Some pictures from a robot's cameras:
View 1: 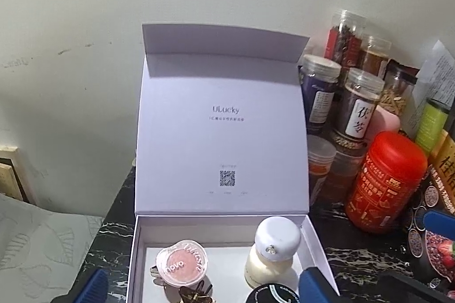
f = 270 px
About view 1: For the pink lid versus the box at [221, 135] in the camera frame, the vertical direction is down.
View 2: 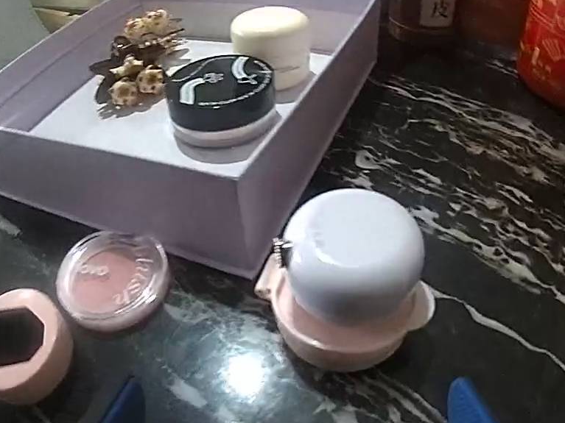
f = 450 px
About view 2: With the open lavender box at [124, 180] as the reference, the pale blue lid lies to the right in the picture.
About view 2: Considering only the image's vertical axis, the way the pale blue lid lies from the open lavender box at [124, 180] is down.
